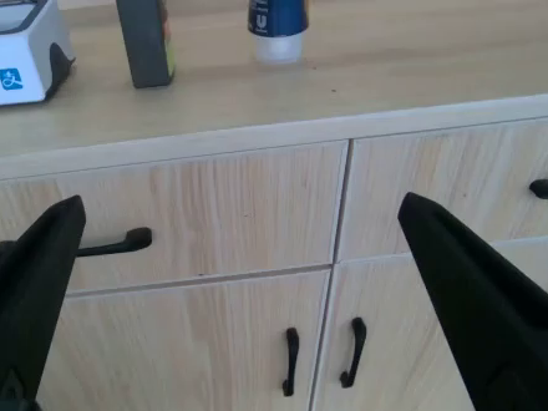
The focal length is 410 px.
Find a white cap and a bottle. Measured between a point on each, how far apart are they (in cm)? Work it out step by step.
White cap: pixel (279, 50), depth ≈ 38.1 cm
Bottle: pixel (148, 20), depth ≈ 33.4 cm
Gap across the image ≈ 11.6 cm
Depth gap = 38.1 − 33.4 = 4.7 cm
Total distance = √(gap across the image² + depth gap²) = √(11.6² + 4.7²) = 12.5 cm
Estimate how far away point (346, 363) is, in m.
0.556
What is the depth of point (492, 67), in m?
0.352
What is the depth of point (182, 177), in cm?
31.8
